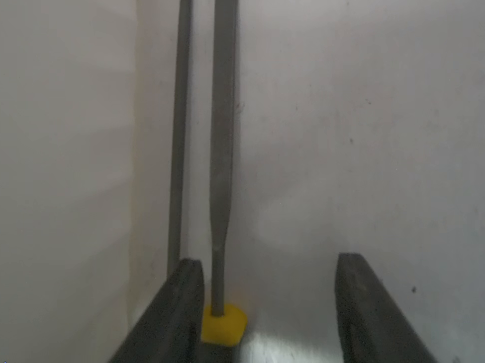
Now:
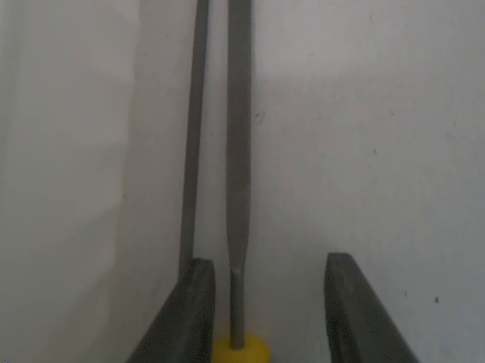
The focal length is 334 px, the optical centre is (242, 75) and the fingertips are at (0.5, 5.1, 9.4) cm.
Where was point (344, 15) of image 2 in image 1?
[321, 3]
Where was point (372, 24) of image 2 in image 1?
[349, 10]
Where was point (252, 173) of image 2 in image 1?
[234, 159]
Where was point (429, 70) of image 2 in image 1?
[409, 56]
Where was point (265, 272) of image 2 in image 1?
[246, 251]
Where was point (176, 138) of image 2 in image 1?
[167, 127]
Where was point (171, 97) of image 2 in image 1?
[162, 89]
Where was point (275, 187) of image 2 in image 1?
[253, 173]
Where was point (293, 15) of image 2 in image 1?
[271, 6]
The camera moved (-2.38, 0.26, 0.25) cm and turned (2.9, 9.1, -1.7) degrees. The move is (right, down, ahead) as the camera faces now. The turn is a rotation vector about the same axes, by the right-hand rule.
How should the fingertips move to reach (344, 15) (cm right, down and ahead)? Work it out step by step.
Same point in image 1: (321, 3)
Lens distortion: small
Corrected for the turn = (321, 3) rotated by (-2.9, -9.1, 1.7) degrees = (268, 24)
Parallax in x = 268 - 344 = -76 px
Pixels from centre = 268 - 242 = 26 px
Depth = (focal length * move right - pixels from centre * move ahead) / parallax = (334 * (-2.38) - 26 * 0.25) / (-76) = (-794.92 - 6.5) / (-76) = -801.42 / (-76) = 10.5 cm
Right of the camera = (x - centre x) * depth / focal length = (344 - 242) * 10.5 / 334 = 3.2 cm
Down from the camera = (y - centre y) * depth / focal length = (15 - 75) * 10.5 / 334 = -1.9 cm
Offset = (right, down, depth) - fingertips = (3.2, -1.9, 10.5) - (0.5, 5.1, 9.4) = (2.7, -7.0, 1.1) cm
Would the fingertips close on that exact spot? no
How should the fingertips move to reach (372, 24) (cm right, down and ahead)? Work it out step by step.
Same point in image 1: (349, 10)
Lens distortion: small
Corrected for the turn = (349, 10) rotated by (-2.9, -9.1, 1.7) degrees = (294, 32)
Parallax in x = 294 - 372 = -78 px
Pixels from centre = 294 - 242 = 52 px
Depth = (focal length * move right - pixels from centre * move ahead) / parallax = (334 * (-2.38) - 52 * 0.25) / (-78) = (-794.92 - 13) / (-78) = -807.92 / (-78) = 10.4 cm
Right of the camera = (x - centre x) * depth / focal length = (372 - 242) * 10.4 / 334 = 4.0 cm
Down from the camera = (y - centre y) * depth / focal length = (24 - 75) * 10.4 / 334 = -1.6 cm
Offset = (right, down, depth) - fingertips = (4.0, -1.6, 10.4) - (0.5, 5.1, 9.4) = (3.5, -6.7, 1.0) cm
Would the fingertips close on that exact spot? no
